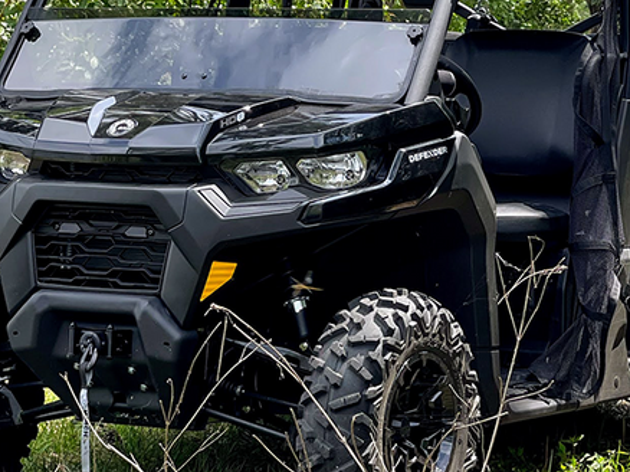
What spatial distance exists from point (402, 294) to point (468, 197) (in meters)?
0.40

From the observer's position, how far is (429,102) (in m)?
8.87

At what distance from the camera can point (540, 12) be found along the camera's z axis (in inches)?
1534

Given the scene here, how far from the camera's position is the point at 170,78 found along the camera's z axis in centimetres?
968

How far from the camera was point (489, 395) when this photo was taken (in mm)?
9706

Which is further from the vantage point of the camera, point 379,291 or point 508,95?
point 508,95

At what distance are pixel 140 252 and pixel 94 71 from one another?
4.57 ft

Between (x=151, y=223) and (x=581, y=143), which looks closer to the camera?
(x=151, y=223)

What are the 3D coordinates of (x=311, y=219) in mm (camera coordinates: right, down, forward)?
(-10, -44, 8376)

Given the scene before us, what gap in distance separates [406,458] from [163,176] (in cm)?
112

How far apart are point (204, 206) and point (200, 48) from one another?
143 centimetres

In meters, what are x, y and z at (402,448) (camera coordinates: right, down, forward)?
(0.25, 0.60, 8.99)

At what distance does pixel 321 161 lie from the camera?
27.8ft

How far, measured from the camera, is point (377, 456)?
852 centimetres

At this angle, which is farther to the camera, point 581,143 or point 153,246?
point 581,143

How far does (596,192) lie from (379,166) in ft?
5.83

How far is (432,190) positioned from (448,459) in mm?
898

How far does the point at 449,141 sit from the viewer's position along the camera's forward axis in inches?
354

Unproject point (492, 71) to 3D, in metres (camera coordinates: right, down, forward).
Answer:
(0.68, -0.63, 11.98)

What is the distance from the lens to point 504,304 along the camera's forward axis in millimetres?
10990

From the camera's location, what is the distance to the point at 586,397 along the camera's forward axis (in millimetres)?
10179
